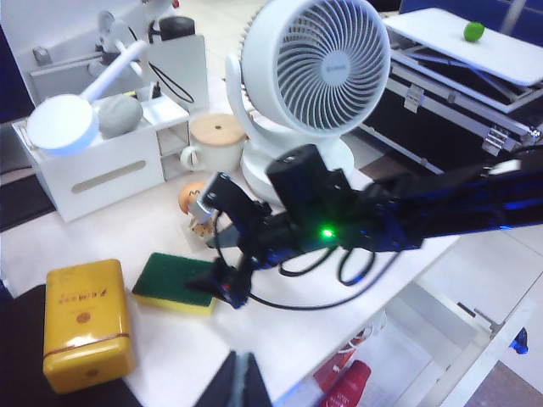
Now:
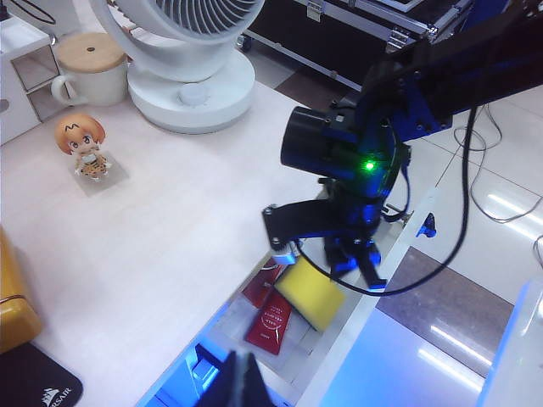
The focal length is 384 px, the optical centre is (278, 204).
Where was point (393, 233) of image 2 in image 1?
[478, 342]
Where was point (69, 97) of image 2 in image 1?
[192, 164]
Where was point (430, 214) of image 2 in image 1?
[523, 329]
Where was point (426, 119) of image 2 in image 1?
moved
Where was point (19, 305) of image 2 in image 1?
[124, 343]
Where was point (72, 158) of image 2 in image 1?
[187, 218]
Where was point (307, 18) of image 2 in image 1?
[404, 108]
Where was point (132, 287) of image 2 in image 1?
[216, 345]
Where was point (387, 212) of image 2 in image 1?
[475, 318]
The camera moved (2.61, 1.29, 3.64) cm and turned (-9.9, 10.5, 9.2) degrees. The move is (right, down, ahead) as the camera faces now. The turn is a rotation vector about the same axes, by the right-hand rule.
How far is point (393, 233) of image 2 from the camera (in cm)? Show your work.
In image 1: (478, 342)
Lens distortion: small
Without the rotation = (478, 342) rotated by (9.9, -10.5, -9.2) degrees = (402, 239)
Parallax in x = 402 - 393 = 9 px, too small to triangulate
Depth by eye ≈ 65.5 cm
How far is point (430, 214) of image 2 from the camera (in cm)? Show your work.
In image 1: (523, 329)
Lens distortion: small
Without the rotation = (523, 329) rotated by (9.9, -10.5, -9.2) degrees = (437, 221)
Parallax in x = 437 - 430 = 7 px, too small to triangulate
Depth by eye ≈ 61.5 cm
